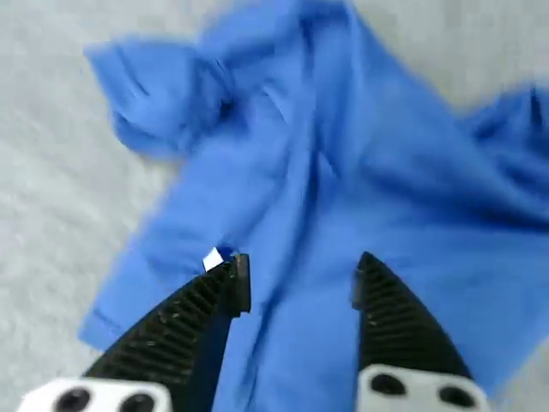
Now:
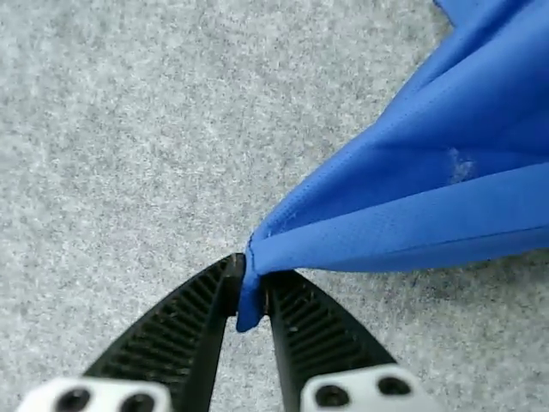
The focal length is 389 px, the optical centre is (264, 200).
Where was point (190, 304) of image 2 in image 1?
on the gripper
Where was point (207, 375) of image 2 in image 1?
on the gripper
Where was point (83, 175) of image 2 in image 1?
out of view
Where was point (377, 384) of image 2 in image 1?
on the gripper
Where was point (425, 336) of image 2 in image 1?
out of view
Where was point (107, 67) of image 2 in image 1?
out of view
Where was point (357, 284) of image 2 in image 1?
out of view
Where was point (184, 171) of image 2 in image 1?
out of view
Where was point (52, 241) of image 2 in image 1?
out of view
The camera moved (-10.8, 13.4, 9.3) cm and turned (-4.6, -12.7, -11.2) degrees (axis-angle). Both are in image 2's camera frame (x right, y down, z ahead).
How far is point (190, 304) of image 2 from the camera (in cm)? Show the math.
Same point in image 1: it moves with the camera, so can't triangulate
Depth by eye ≈ 10.2 cm
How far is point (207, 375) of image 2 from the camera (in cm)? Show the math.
Same point in image 1: it moves with the camera, so can't triangulate
Depth by eye ≈ 9.5 cm
